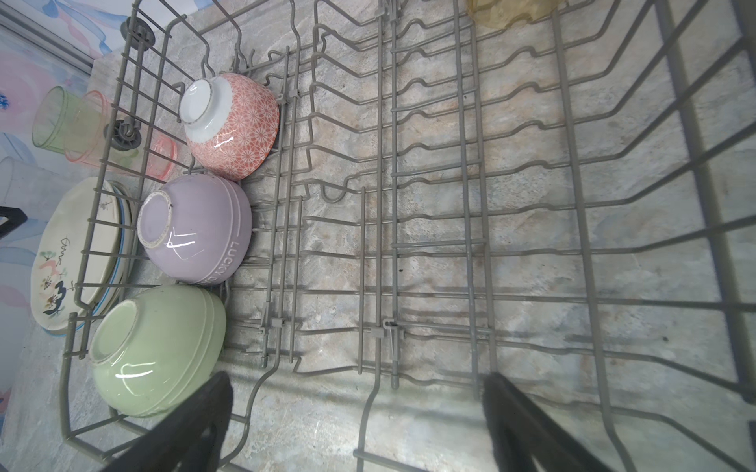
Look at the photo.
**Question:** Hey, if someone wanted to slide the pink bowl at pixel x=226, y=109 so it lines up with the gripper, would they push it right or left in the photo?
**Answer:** Right.

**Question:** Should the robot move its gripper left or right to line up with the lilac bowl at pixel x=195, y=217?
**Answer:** Left.

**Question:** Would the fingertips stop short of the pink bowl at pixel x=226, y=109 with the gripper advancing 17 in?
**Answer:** No.

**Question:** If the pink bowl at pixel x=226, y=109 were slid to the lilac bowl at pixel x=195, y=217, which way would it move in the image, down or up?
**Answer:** Down.

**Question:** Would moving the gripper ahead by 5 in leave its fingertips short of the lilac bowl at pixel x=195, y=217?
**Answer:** Yes.

